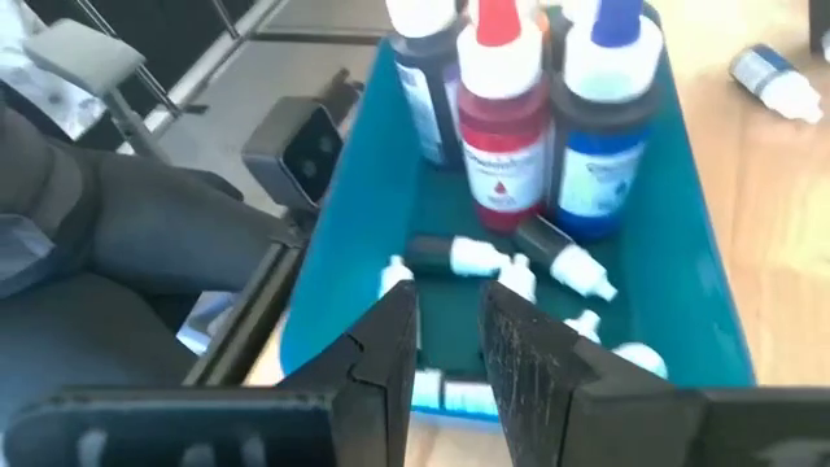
Do we move right or left to line up with the teal tray at (707,306)?

Right

How much up or down, in gripper terms, separates the jaws' aim from the teal tray at (707,306) in cm?

0.7 centimeters down

Along the direction of approach, how far does the teal tray at (707,306) lie ahead of the tips in cm?

Roughly 0.8 centimeters

